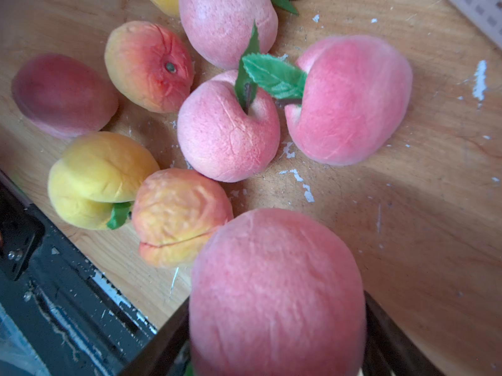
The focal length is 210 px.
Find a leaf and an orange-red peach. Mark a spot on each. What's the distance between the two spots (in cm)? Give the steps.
Leaf: at (279, 77), depth ≈ 12.6 cm
Orange-red peach: at (147, 59), depth ≈ 17.0 cm
Gap across the image ≈ 11.1 cm
Depth gap = 17.0 - 12.6 = 4.4 cm
Total distance = sqrt(gap across the image^2 + depth gap^2) = sqrt(11.1^2 + 4.4^2) = 11.9 cm
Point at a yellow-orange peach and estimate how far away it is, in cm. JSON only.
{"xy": [183, 208], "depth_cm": 14.0}
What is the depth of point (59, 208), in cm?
16.1
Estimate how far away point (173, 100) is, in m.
0.194
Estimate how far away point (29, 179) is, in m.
0.285
